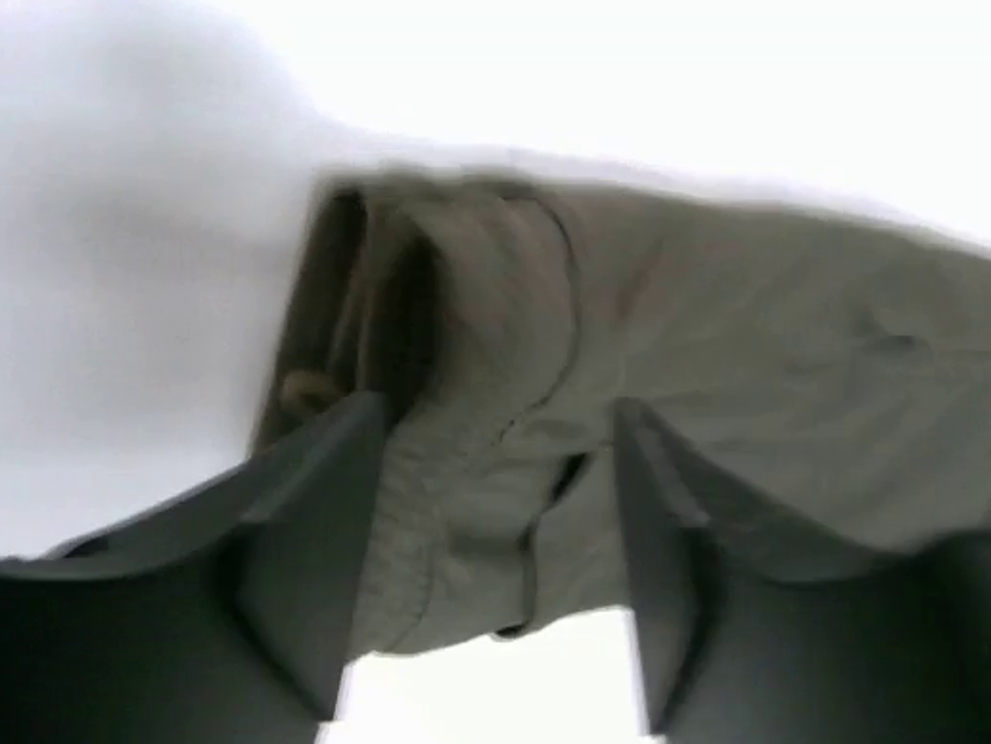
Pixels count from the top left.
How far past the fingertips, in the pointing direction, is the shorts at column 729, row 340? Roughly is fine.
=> 10 centimetres.
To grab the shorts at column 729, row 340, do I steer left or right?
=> Right.
